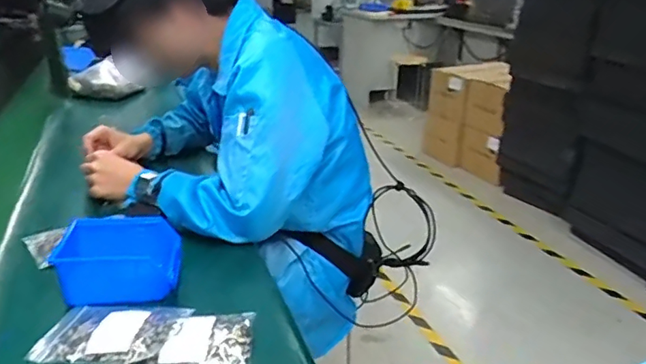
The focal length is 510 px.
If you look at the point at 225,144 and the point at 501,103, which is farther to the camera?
the point at 501,103

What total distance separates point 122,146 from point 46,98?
26.41 inches

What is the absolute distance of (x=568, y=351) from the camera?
1628mm

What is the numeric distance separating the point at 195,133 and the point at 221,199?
463 millimetres

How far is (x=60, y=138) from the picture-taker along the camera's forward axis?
3.975 ft

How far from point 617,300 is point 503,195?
1.002 meters

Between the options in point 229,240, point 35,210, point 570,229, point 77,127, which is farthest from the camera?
point 570,229

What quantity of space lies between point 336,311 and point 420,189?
1849 millimetres

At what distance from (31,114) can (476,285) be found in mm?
1609

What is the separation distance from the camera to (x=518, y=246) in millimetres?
2142

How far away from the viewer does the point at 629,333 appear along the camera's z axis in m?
1.661

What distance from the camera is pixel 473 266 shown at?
2.020 m

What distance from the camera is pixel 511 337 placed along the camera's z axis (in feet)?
5.547

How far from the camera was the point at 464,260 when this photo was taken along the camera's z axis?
2.038m

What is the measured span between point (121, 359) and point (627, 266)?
6.550 feet

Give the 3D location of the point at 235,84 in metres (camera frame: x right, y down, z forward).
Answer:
(-0.137, -0.153, 0.798)

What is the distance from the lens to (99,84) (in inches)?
61.13

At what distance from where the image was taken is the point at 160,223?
69.2 cm

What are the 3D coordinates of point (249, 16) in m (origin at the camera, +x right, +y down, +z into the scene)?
(-0.125, -0.280, 0.865)

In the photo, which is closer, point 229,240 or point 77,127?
point 229,240

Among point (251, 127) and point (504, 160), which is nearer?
point (251, 127)

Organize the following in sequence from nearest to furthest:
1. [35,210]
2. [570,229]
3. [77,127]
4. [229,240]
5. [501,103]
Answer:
1. [229,240]
2. [35,210]
3. [77,127]
4. [570,229]
5. [501,103]

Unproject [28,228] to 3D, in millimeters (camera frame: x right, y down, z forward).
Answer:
(-452, 72, 783)
